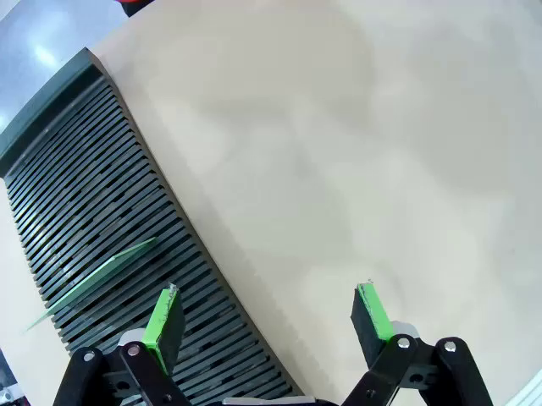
| measured depth of pixel (378, 241) | 238 millimeters |
| pixel (463, 306) z distance from camera | 222 millimeters |
| depth to the dark slotted rack at (102, 194) | 245 millimeters |
| the PCB at (102, 277) camera depth | 234 millimeters |
| pixel (265, 161) observed depth | 256 millimeters |
| pixel (277, 106) vs pixel (351, 378) farther | pixel (277, 106) |
| distance from the PCB at (102, 277) to the dark slotted rack at (102, 194) | 73 millimeters |
